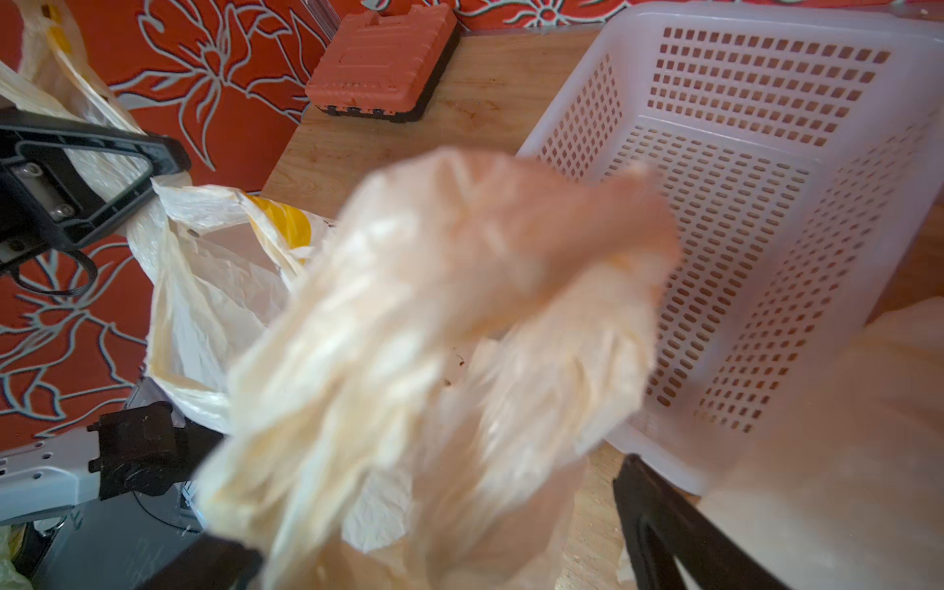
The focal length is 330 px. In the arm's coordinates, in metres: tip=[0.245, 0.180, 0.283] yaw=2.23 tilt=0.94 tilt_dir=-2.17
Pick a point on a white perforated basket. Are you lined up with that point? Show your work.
White perforated basket: at (767, 179)
Where the gripper would land, going straight down: (568, 453)
Offset right in the image ≈ 0.220 m
Offset up in the image ≈ 0.235 m
Image right, in the arm's axes = (cos(yaw), sin(yaw)) = (cos(2.23), sin(2.23)) = (-0.612, 0.790)
Image up, in the arm's axes = (-sin(yaw), cos(yaw)) = (-0.790, -0.612)
Move = offset right · image right + offset up · image up = 0.220 · (-0.612, 0.790) + 0.235 · (-0.790, -0.612) = (-0.320, 0.030) m
Goal = tip + move = (0.245, 0.180) + (-0.320, 0.030) = (-0.075, 0.210) m
Distance to move = √((-0.320)² + 0.030²) = 0.321 m
Lined up (within 0.02 m)? 0.321 ≥ 0.02, so no
